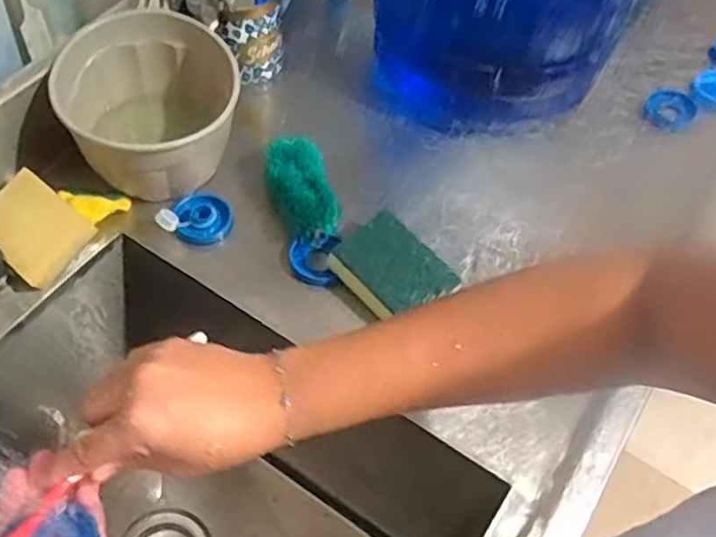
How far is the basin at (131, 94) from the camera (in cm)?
67.3
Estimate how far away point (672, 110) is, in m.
0.76
